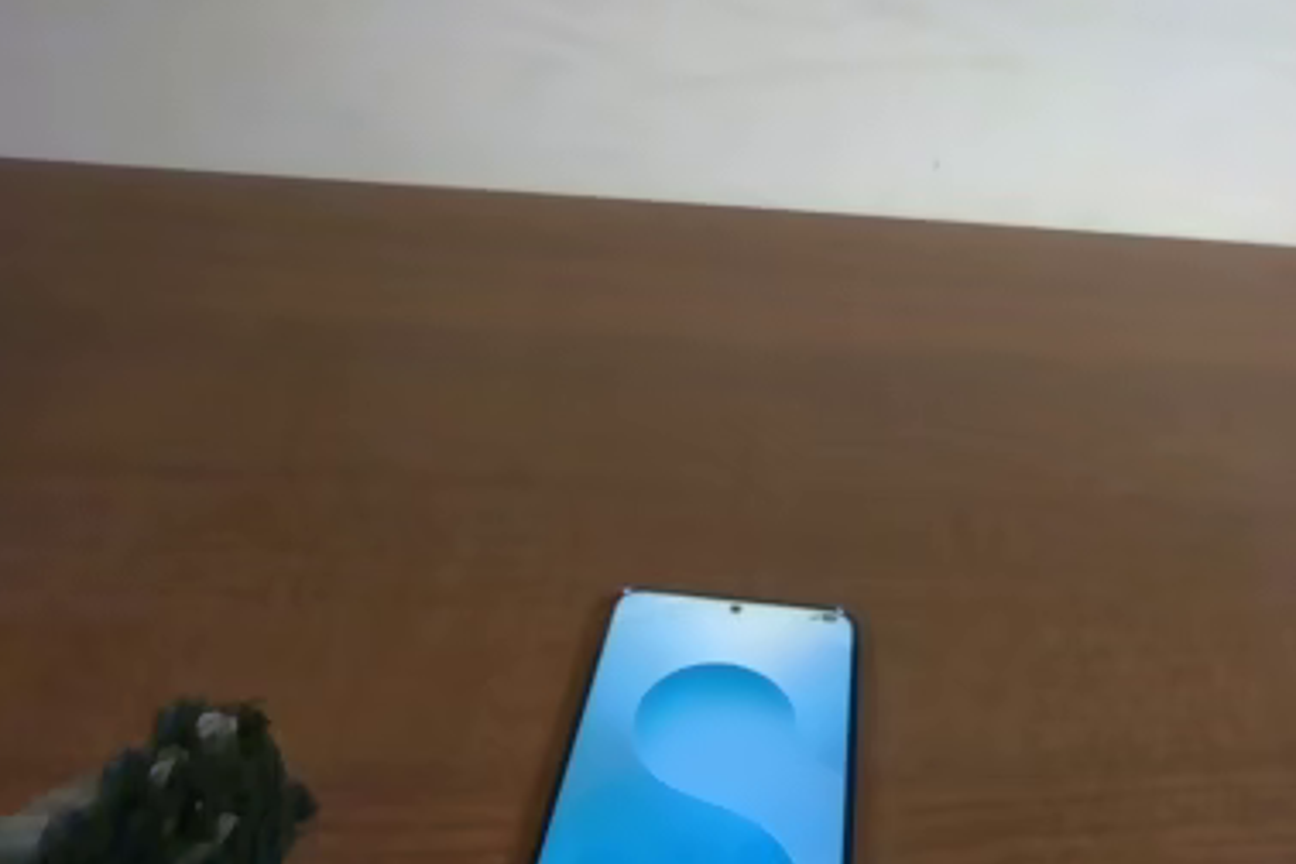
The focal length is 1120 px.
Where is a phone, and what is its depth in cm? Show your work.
Position in the image: (697, 838)
Edges: (559, 784), (853, 798)
Span in pixels = sqrt((853 - 559)**2 + (798 - 784)**2) = 294 px
Real span ~ 7.6 cm
Distance = focal length * real span / span in pixels = 1120 * 7.6 / 294 = 29.0 cm
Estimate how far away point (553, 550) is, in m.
0.362
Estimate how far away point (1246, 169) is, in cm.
63.5
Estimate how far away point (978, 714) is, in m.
0.324
